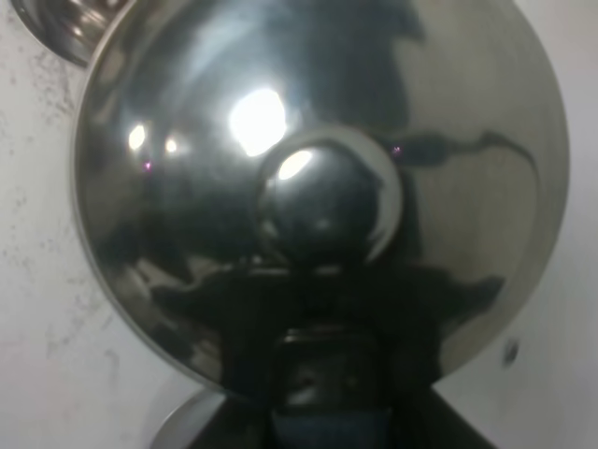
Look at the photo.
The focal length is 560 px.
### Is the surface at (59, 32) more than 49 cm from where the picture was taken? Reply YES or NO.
NO

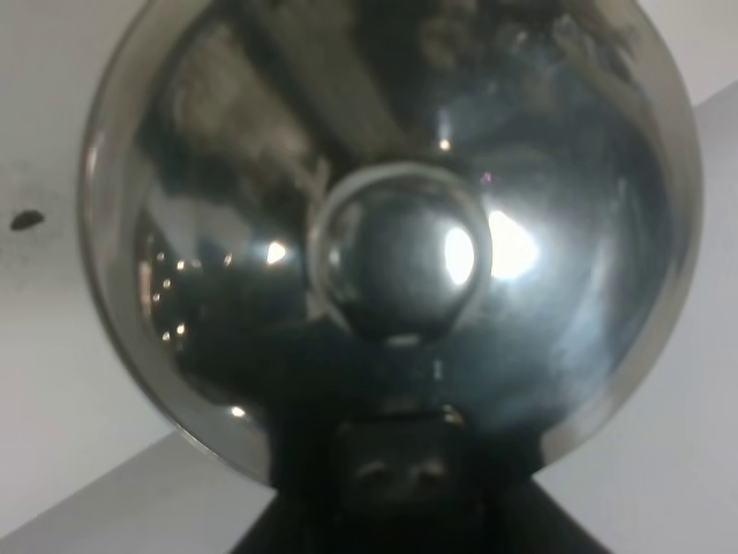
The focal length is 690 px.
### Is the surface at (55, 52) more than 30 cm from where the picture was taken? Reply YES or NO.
NO

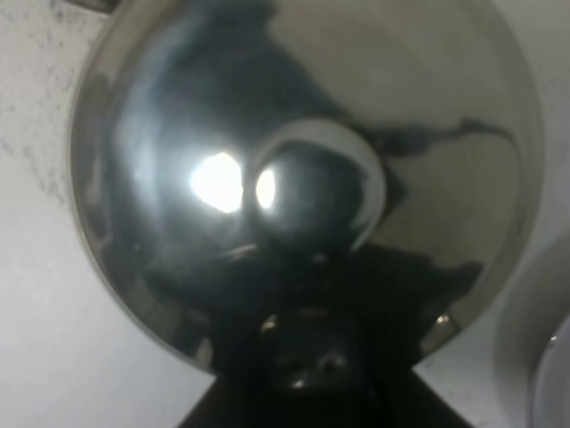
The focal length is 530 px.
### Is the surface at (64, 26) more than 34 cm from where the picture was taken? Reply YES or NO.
NO

